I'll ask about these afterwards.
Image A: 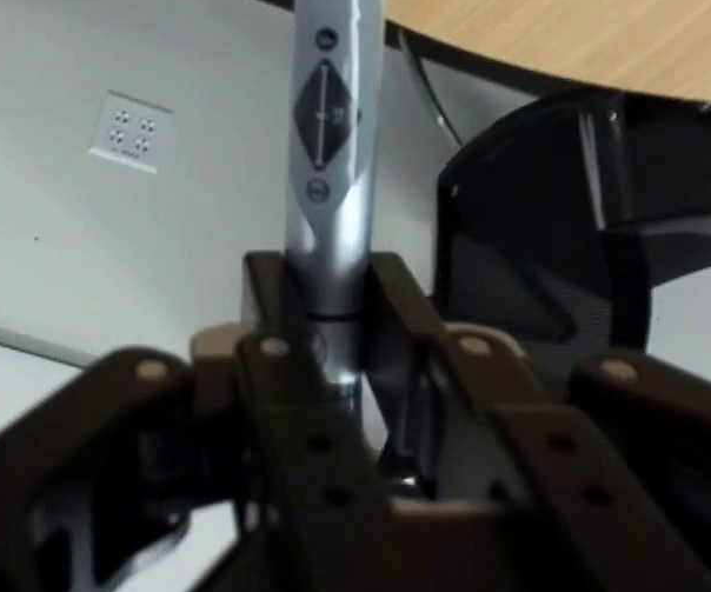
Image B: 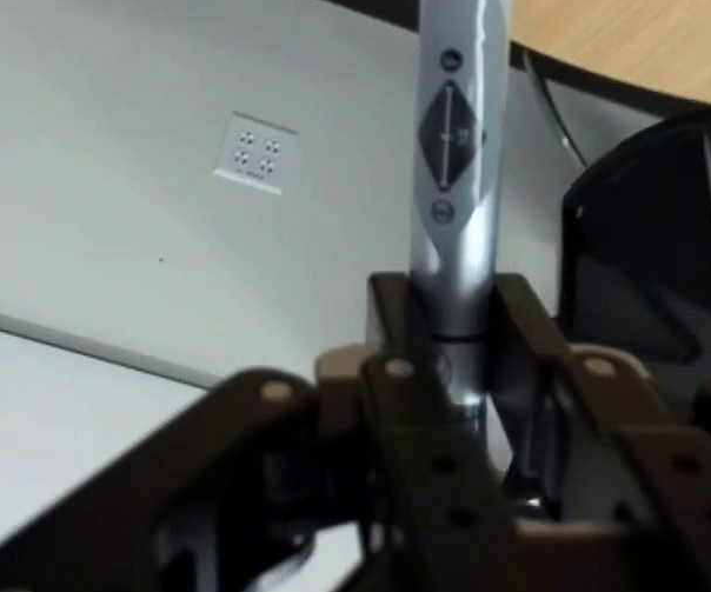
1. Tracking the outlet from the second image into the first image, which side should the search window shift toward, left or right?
Left.
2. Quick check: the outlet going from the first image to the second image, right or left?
Right.
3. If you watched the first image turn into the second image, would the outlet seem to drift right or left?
Right.
